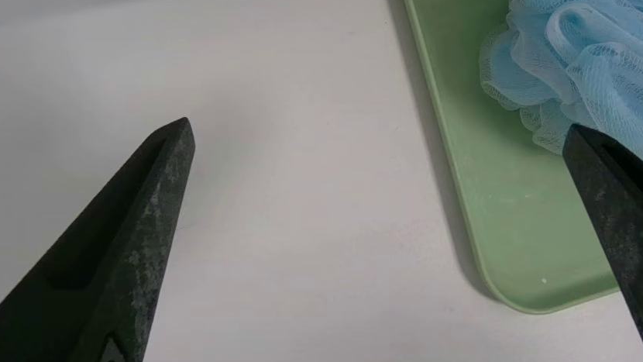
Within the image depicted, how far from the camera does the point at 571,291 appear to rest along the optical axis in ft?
0.93

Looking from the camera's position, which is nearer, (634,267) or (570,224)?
(634,267)

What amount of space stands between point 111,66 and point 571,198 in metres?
0.27

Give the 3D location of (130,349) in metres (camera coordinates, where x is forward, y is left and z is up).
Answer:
(0.086, 0.032, -0.028)

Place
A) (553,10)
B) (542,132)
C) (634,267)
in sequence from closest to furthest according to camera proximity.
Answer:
(634,267)
(553,10)
(542,132)

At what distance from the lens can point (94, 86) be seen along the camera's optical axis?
27.3 cm

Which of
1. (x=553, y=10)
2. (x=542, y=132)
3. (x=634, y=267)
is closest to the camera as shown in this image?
(x=634, y=267)

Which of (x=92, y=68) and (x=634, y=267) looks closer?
(x=634, y=267)

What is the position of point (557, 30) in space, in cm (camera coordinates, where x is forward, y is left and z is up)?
(21.1, -10.3, 6.6)

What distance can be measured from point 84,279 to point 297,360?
0.21 meters

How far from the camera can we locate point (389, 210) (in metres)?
0.28

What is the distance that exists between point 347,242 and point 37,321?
214mm

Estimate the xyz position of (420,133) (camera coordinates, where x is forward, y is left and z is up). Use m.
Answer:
(0.283, -0.057, 0.027)

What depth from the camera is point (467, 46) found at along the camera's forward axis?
0.938 feet

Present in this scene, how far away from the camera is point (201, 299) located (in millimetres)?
271

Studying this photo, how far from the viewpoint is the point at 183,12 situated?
0.911ft

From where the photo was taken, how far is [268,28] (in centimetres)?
28.0

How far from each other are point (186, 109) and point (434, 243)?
15.6 centimetres

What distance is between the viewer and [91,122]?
0.27m

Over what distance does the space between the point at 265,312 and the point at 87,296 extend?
0.21 meters

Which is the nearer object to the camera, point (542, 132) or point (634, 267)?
point (634, 267)

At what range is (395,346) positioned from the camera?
277mm

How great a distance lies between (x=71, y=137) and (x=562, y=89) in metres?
0.25
